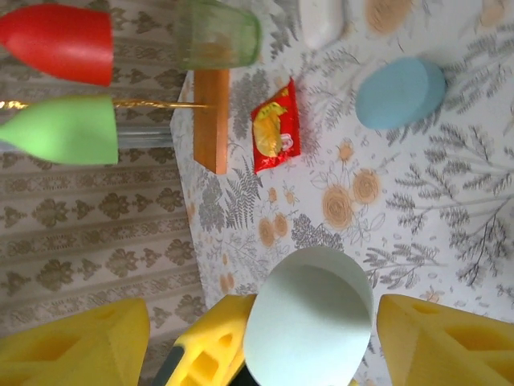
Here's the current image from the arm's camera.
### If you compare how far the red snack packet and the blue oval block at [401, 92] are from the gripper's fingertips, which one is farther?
red snack packet

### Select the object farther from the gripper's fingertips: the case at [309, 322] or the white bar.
white bar

